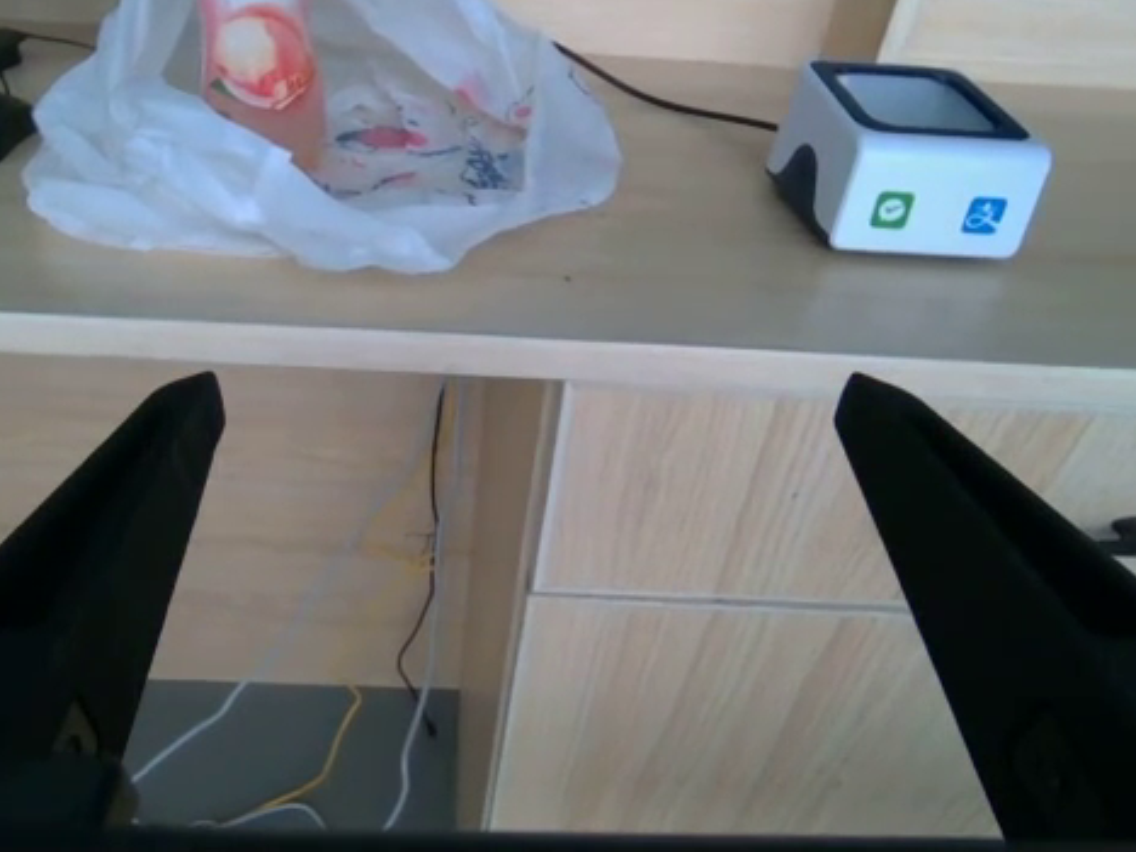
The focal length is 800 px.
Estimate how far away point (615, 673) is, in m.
0.457
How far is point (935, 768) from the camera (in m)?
0.515
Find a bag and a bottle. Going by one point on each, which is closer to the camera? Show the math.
Bag: pixel (469, 132), depth: about 49.4 cm
Bottle: pixel (260, 59), depth: about 40.2 cm
Depths: 40.2 < 49.4
Closer to the camera: bottle
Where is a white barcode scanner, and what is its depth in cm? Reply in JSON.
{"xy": [906, 168], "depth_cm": 37.9}
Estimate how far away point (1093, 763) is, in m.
0.077
